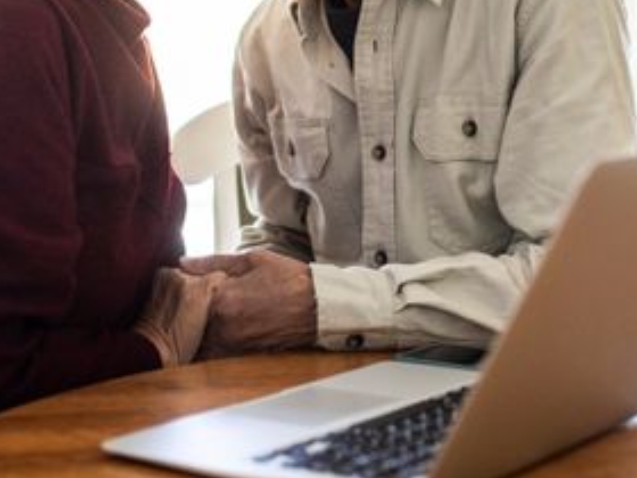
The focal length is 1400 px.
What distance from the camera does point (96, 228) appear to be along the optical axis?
1293mm

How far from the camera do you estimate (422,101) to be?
5.33ft

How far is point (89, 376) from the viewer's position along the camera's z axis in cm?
122

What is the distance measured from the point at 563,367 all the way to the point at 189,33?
5.01 metres

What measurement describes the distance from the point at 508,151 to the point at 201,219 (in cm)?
421

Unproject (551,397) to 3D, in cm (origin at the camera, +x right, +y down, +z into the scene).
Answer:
(15, 10, 88)

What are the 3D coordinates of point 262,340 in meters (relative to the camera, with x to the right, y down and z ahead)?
(-0.05, 0.10, 1.38)

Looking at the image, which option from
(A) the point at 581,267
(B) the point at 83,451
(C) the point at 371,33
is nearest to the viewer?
(A) the point at 581,267

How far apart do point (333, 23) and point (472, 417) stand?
101 cm

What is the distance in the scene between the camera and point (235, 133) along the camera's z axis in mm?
1935

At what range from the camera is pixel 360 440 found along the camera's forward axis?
945mm

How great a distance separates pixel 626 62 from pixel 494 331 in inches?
14.6

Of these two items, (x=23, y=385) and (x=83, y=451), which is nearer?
(x=83, y=451)

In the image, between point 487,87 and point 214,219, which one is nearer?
point 487,87

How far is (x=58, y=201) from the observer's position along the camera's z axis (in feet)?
3.79

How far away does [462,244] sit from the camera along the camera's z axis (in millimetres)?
1641

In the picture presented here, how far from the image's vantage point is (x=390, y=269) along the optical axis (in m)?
1.38

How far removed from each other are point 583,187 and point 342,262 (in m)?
1.02

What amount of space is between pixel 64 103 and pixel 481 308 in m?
0.45

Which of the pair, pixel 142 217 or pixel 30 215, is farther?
pixel 142 217

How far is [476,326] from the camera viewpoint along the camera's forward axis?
1.36m

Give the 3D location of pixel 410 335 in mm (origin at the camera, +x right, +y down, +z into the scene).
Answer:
(89, 92, 1360)

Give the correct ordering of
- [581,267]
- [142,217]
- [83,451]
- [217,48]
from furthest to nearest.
[217,48], [142,217], [83,451], [581,267]
